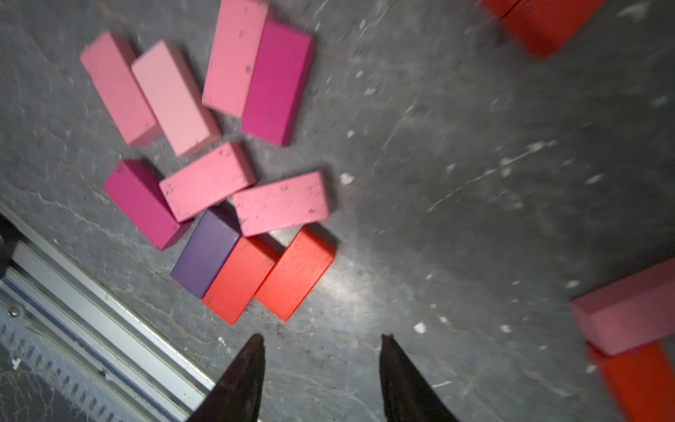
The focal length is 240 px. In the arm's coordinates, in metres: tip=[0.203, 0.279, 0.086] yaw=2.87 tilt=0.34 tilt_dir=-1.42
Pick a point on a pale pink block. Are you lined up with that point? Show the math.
Pale pink block: at (289, 203)
Going straight down, the gripper lands at: (342, 269)
Offset right in the picture: about -0.033 m
Offset up in the picture: about 0.046 m
Picture right, in the arm's axes = (cos(yaw), sin(yaw)) = (cos(2.87), sin(2.87)) = (-0.963, 0.268)
Picture up, in the arm's axes = (-sin(yaw), cos(yaw)) = (-0.268, -0.963)
Move = offset right * picture right + offset up * picture up = -0.033 * (-0.963, 0.268) + 0.046 * (-0.268, -0.963) = (0.019, -0.053) m
Target = tip + move = (0.203, 0.279) + (0.019, -0.053) = (0.222, 0.226) m
Length of the move = sqrt(0.019^2 + (-0.053)^2) = 0.056 m
Lined up (within 0.02 m)? 0.056 >= 0.02, so no
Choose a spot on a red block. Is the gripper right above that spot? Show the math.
Red block: at (251, 260)
Going straight down, the gripper lands at: (342, 269)
Offset right in the picture: about -0.061 m
Offset up in the picture: about 0.008 m
Picture right, in the arm's axes = (cos(yaw), sin(yaw)) = (cos(2.87), sin(2.87)) = (-0.963, 0.268)
Picture up, in the arm's axes = (-sin(yaw), cos(yaw)) = (-0.268, -0.963)
Move = offset right * picture right + offset up * picture up = -0.061 * (-0.963, 0.268) + 0.008 * (-0.268, -0.963) = (0.057, -0.024) m
Target = tip + move = (0.203, 0.279) + (0.057, -0.024) = (0.260, 0.255) m
Length of the move = sqrt(0.057^2 + (-0.024)^2) = 0.062 m
Lined up (within 0.02 m)? 0.062 >= 0.02, so no
